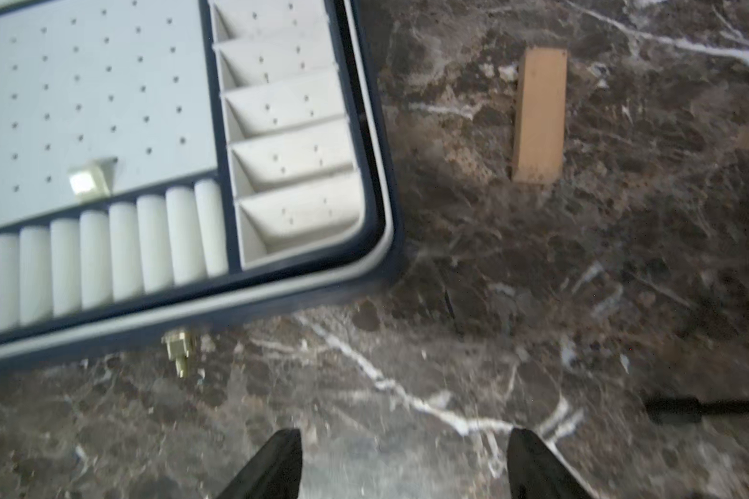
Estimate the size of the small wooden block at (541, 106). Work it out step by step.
Physical size ~ 7.6 cm
Edges: (535, 182), (546, 48)
Size in pixels = sqrt((546 - 535)**2 + (182 - 48)**2) = 134 px
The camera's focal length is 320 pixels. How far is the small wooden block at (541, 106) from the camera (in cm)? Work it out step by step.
Distance from the camera = focal length * physical size / size in pixels = 320 * 7.6 / 134 = 18.1 cm
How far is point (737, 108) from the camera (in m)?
0.193
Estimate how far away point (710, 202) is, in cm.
18.6
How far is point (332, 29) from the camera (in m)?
0.133
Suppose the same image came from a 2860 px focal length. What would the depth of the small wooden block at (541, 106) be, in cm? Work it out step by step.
Distance from the camera = focal length * physical size / size in pixels = 2860 * 7.6 / 134 = 162.2 cm
